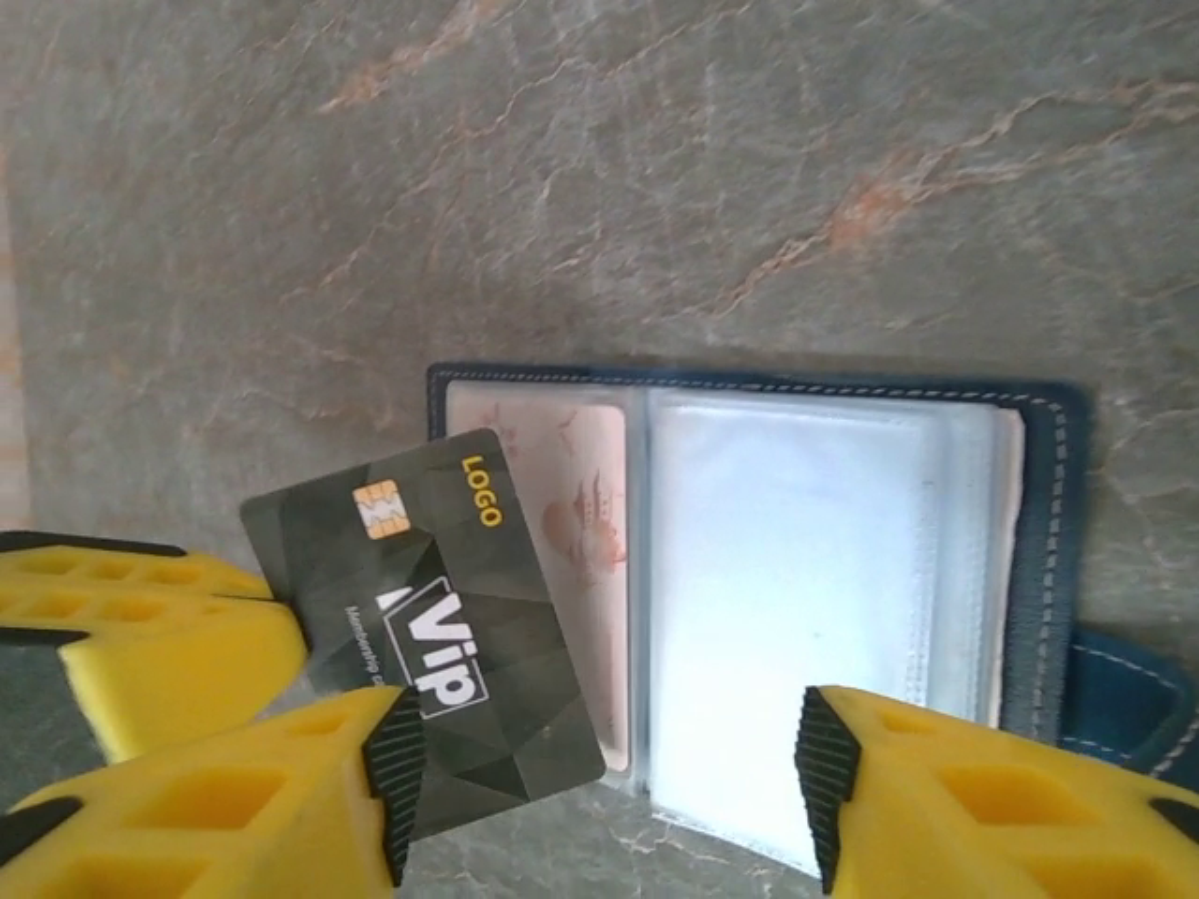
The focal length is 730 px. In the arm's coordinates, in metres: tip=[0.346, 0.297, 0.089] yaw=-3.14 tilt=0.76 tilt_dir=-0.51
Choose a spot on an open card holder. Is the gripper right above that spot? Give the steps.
Open card holder: pixel (1050, 562)
Spot straight below the gripper: (811, 601)
Offset right in the image: about 0.038 m
Offset up in the image: about 0.014 m
Image right, in the arm's axes = (cos(yaw), sin(yaw)) = (cos(-3.14), sin(-3.14)) = (-1.000, -0.002)
Image up, in the arm's axes = (-sin(yaw), cos(yaw)) = (0.002, -1.000)
Move = offset right * image right + offset up * image up = 0.038 * (-1.000, -0.002) + 0.014 * (0.002, -1.000) = (-0.038, -0.014) m
Goal = tip + move = (0.346, 0.297) + (-0.038, -0.014) = (0.308, 0.283) m
Length of the move = sqrt((-0.038)^2 + (-0.014)^2) = 0.040 m
Lined up (within 0.02 m)? 0.040 >= 0.02, so no
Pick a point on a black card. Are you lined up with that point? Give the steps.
Black card: pixel (441, 618)
Spot straight below the gripper: (811, 601)
Offset right in the image: about -0.066 m
Offset up in the image: about -0.009 m
Image right, in the arm's axes = (cos(yaw), sin(yaw)) = (cos(-3.14), sin(-3.14)) = (-1.000, -0.002)
Image up, in the arm's axes = (-sin(yaw), cos(yaw)) = (0.002, -1.000)
Move = offset right * image right + offset up * image up = -0.066 * (-1.000, -0.002) + (-0.009) * (0.002, -1.000) = (0.066, 0.009) m
Goal = tip + move = (0.346, 0.297) + (0.066, 0.009) = (0.412, 0.306) m
Length of the move = sqrt(0.066^2 + 0.009^2) = 0.067 m
Lined up (within 0.02 m)? 0.067 >= 0.02, so no
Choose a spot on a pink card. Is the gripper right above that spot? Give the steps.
Pink card: pixel (581, 506)
Spot straight below the gripper: (811, 601)
Offset right in the image: about -0.055 m
Offset up in the image: about 0.012 m
Image right, in the arm's axes = (cos(yaw), sin(yaw)) = (cos(-3.14), sin(-3.14)) = (-1.000, -0.002)
Image up, in the arm's axes = (-sin(yaw), cos(yaw)) = (0.002, -1.000)
Move = offset right * image right + offset up * image up = -0.055 * (-1.000, -0.002) + 0.012 * (0.002, -1.000) = (0.055, -0.012) m
Goal = tip + move = (0.346, 0.297) + (0.055, -0.012) = (0.401, 0.285) m
Length of the move = sqrt(0.055^2 + (-0.012)^2) = 0.056 m
Lined up (within 0.02 m)? 0.056 >= 0.02, so no
